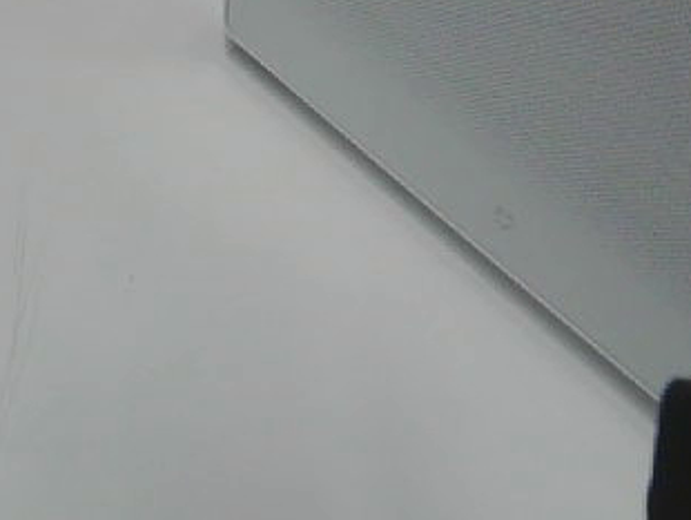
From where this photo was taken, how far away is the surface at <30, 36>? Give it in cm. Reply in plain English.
Roughly 53.6 centimeters from the viewpoint.
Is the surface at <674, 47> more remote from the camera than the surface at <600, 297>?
nope
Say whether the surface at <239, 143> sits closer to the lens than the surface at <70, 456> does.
nope
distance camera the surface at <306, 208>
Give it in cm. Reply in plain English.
I'd estimate 49.2 centimeters.
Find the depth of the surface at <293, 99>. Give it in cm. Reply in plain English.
Maybe 53.7 centimeters.
